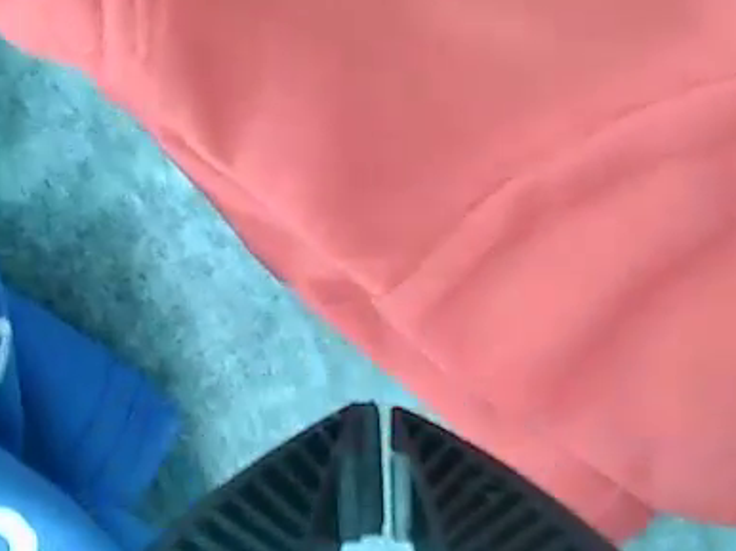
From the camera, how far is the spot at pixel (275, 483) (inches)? 4.4
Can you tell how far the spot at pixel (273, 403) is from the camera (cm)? 18.9
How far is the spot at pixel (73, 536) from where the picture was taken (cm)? 14.5
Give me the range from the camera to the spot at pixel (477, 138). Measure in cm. 16.0
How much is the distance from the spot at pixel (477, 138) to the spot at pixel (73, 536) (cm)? 9.8
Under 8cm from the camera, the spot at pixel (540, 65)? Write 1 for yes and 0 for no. 0
